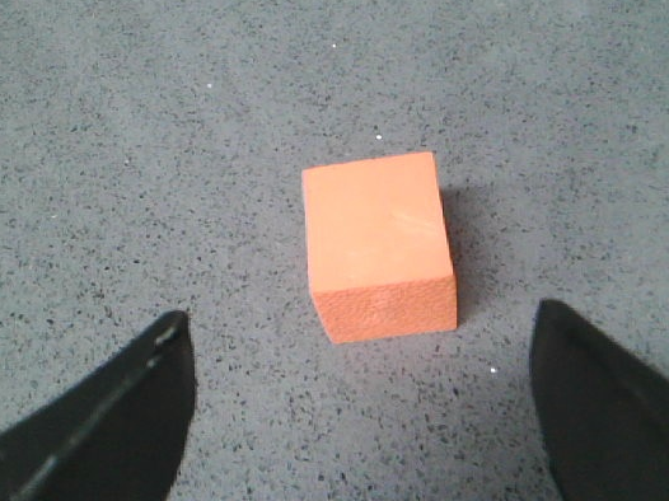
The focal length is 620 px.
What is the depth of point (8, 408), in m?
0.299
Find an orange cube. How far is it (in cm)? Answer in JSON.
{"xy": [379, 260], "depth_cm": 24.6}
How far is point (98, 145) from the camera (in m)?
0.392
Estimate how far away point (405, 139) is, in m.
0.365
